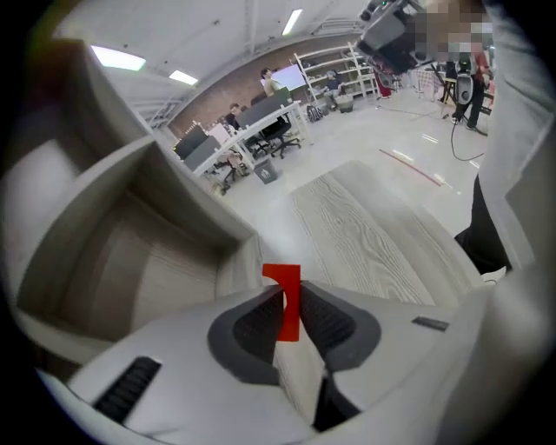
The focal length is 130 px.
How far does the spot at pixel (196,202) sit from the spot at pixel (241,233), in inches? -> 5
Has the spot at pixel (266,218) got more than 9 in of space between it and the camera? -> yes
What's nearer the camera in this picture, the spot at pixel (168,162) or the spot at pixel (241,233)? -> spot at pixel (168,162)
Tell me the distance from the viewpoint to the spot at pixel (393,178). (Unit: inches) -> 9
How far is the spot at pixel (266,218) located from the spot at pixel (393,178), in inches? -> 12
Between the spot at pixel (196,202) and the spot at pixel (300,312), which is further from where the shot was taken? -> spot at pixel (196,202)
